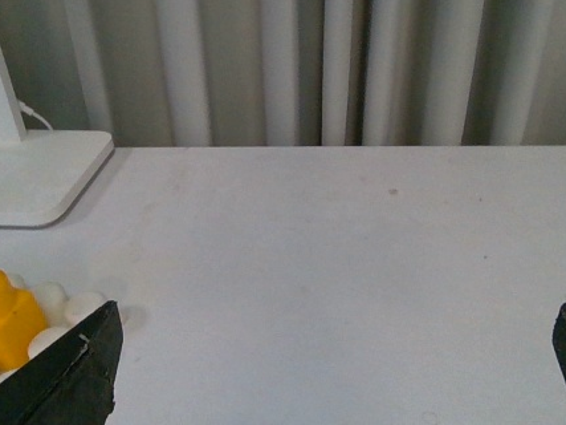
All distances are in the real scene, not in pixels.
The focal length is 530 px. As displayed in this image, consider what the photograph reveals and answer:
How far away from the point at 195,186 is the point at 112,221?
8.7 cm

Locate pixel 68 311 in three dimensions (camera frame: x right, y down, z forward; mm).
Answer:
(-127, 58, 313)

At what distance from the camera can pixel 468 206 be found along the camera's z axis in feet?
1.499

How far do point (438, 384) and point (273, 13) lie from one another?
1.235 feet

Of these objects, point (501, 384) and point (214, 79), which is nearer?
point (501, 384)

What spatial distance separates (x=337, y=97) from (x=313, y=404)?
0.343 m

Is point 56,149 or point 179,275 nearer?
point 179,275

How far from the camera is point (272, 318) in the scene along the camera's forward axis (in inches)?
13.50

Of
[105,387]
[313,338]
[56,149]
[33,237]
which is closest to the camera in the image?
[105,387]

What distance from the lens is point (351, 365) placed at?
30.8cm

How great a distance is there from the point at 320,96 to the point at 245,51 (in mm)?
93

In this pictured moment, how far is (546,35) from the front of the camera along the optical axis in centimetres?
49.0

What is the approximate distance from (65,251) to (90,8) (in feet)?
0.854

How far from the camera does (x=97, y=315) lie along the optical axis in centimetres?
9.4

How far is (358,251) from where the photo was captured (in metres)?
0.401

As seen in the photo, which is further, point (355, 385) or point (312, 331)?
point (312, 331)

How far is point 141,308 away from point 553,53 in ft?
1.490

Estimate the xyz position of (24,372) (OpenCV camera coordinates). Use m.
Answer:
(-0.039, 0.024, 0.080)

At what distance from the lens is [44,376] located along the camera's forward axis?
0.079 metres

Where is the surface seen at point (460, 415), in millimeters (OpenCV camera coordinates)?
(93, 106, 278)

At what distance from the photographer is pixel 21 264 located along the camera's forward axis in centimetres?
39.5

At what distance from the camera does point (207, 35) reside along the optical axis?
545 millimetres

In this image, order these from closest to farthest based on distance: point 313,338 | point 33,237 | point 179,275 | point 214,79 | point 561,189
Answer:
point 313,338 → point 179,275 → point 33,237 → point 561,189 → point 214,79
